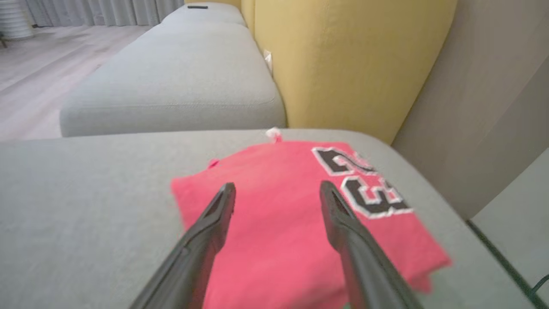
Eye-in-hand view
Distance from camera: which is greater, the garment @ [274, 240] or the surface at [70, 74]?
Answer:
surface at [70, 74]
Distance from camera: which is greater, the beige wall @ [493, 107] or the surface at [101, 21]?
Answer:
surface at [101, 21]
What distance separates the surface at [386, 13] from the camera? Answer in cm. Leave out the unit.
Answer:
37.4
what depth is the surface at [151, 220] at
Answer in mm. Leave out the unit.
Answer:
205
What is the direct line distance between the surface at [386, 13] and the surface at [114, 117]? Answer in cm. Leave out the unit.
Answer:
60.3
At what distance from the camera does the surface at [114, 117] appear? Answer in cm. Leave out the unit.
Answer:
47.4
